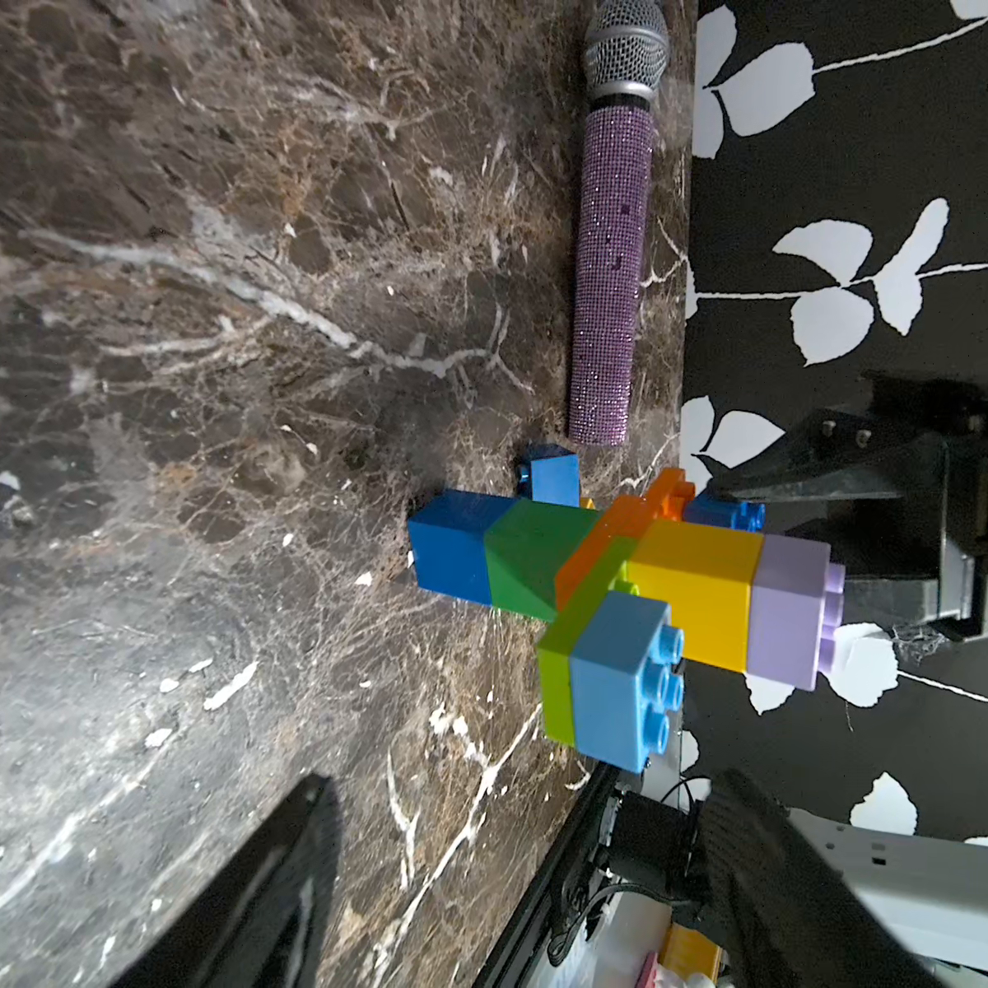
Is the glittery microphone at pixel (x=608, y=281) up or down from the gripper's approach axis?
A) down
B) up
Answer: B
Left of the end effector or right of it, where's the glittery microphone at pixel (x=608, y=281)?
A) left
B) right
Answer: B
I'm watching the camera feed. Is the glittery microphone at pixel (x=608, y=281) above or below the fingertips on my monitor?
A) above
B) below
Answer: A
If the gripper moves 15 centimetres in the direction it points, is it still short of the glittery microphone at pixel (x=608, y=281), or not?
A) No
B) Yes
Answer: B
